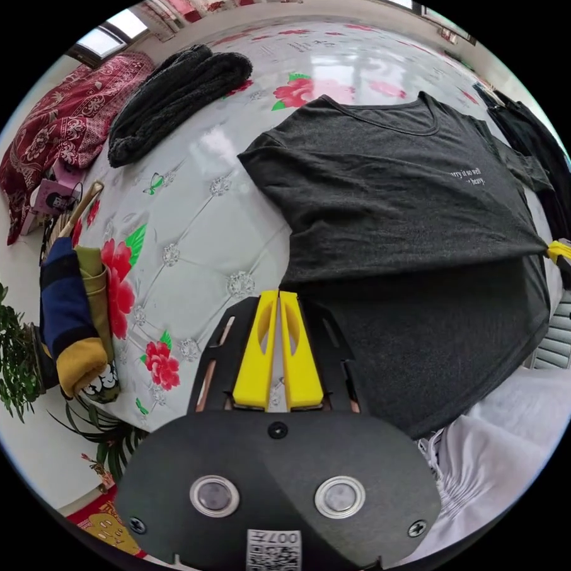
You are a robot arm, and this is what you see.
Query: Determine whether pixel (284, 198) is located at a distance greater than 0.4 metres from the camera. Answer in JSON.
Result: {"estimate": false}
Query: Determine whether pixel (288, 212) is located at a distance greater than 0.1 metres from the camera. Answer in JSON.
Result: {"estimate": true}
Query: Determine whether pixel (325, 275) is located at a distance greater than 0.09 metres from the camera. Answer in JSON.
Result: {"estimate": true}
Query: Determine whether pixel (182, 299) is located at a distance greater than 0.12 metres from the camera. Answer in JSON.
Result: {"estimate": true}
Query: Determine whether pixel (403, 208) is located at a distance greater than 0.15 metres from the camera. Answer in JSON.
Result: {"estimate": true}
Query: Determine whether pixel (188, 166) is located at a distance greater than 0.1 metres from the camera. Answer in JSON.
Result: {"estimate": true}
Query: Tell me the distance from the camera to pixel (341, 428). (in m) Answer in JSON.
Result: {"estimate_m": 0.044}
